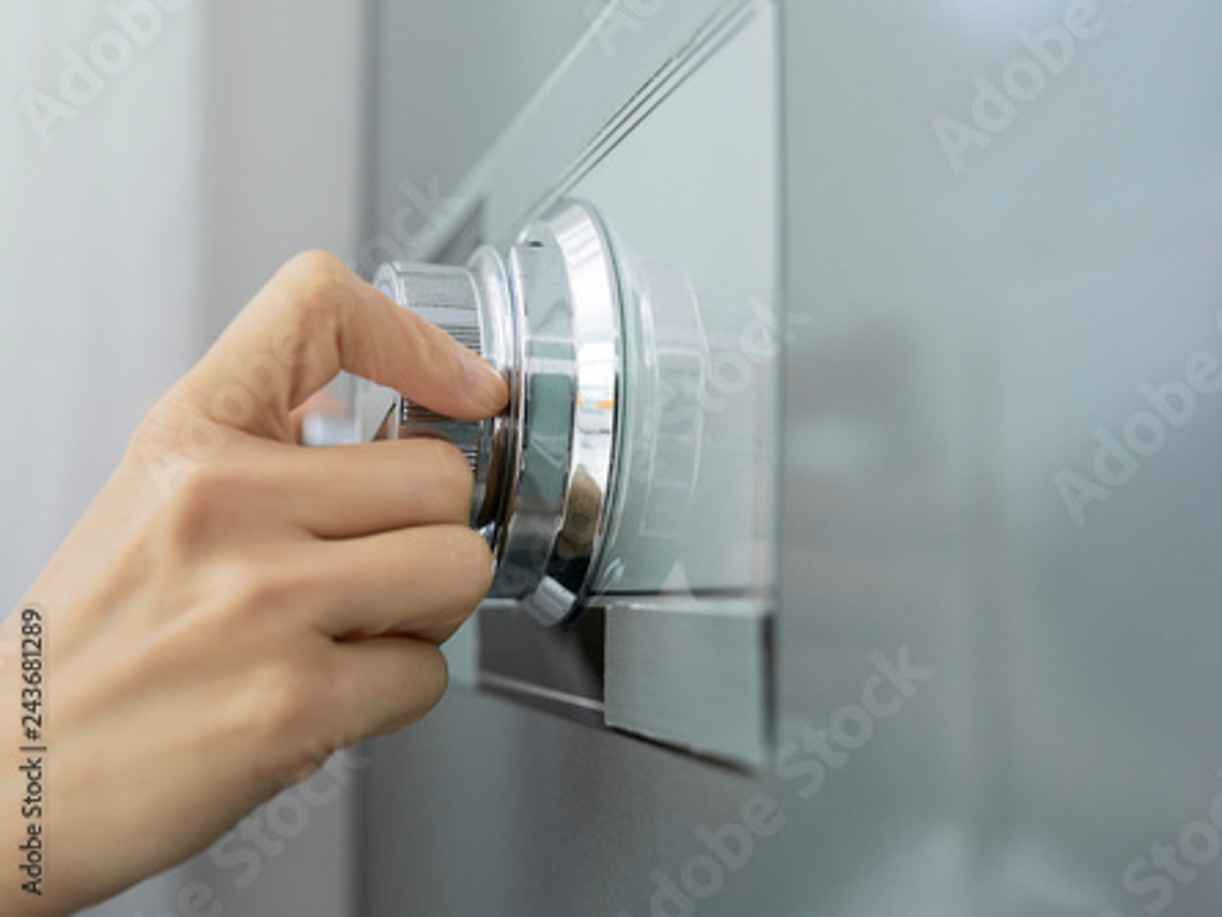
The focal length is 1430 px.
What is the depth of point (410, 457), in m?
0.29
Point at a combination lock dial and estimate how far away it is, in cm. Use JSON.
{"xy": [547, 399], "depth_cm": 28.6}
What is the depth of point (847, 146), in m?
0.25
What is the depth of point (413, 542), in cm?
28.7
